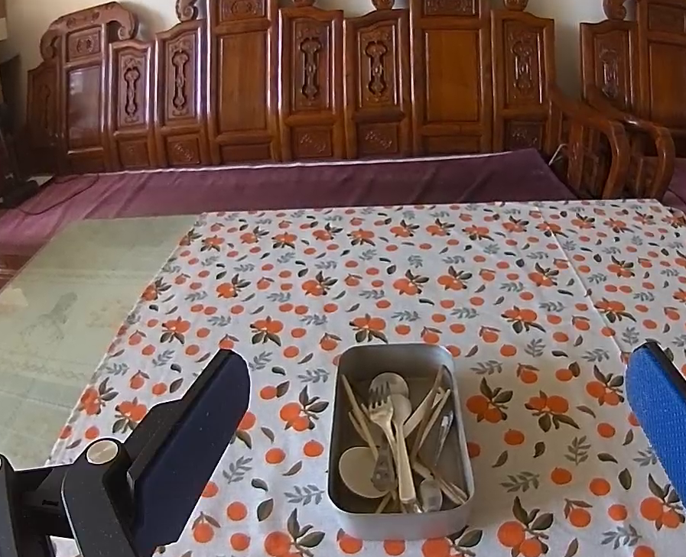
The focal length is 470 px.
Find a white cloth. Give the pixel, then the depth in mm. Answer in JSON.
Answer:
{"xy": [516, 296], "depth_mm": 643}

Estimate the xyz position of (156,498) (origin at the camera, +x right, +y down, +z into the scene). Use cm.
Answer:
(-3.6, 4.1, 7.6)

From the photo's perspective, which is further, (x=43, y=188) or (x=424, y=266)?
(x=43, y=188)

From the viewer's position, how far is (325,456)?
460mm

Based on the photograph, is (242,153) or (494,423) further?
(242,153)

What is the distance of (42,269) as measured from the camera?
0.829 meters

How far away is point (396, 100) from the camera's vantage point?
1434 mm

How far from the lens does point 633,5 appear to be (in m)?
1.189

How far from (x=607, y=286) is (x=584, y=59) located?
1.078 metres

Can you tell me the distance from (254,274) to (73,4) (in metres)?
1.609

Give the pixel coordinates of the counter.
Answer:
(34, 333)

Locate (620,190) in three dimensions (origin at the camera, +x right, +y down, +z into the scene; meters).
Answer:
(0.631, -0.193, 0.929)

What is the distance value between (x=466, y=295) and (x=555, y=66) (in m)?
1.102

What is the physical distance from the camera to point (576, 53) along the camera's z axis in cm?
133.8

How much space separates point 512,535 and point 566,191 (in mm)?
1034

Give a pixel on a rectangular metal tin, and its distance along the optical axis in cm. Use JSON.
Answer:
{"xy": [400, 432], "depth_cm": 44.4}

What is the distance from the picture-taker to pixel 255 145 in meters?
1.547

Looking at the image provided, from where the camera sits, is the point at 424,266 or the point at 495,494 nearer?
the point at 495,494

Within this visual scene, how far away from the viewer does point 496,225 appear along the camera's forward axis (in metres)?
0.821

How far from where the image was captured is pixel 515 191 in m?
1.180
